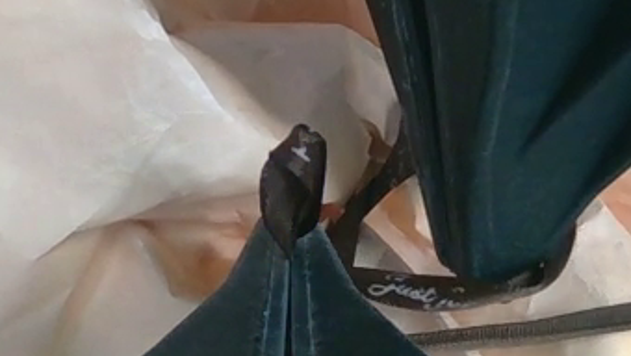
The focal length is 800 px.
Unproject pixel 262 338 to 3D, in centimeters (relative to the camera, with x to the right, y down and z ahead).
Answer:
(-0.6, 1.8, 9.1)

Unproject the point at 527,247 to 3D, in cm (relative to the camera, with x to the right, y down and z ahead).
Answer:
(3.6, 1.2, 13.7)

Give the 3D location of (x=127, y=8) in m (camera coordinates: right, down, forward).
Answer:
(-0.033, -0.030, 0.138)

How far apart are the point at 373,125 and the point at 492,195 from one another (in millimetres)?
63

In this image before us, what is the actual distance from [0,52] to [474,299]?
0.10 m

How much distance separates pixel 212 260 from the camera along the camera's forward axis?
166 millimetres

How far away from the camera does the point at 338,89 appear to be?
180 millimetres

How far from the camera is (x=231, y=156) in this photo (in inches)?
5.71

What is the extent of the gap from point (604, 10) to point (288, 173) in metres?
0.05

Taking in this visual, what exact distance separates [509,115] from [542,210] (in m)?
0.02

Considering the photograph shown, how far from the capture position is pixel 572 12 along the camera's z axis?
0.363 feet

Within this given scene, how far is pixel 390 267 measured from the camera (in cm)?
18.0

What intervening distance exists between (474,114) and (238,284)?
0.04 metres

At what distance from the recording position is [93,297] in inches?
6.21

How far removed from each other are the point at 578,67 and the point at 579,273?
7.5 cm

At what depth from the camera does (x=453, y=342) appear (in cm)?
17.2

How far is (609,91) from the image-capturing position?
0.12m

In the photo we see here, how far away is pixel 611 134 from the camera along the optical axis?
0.432 feet
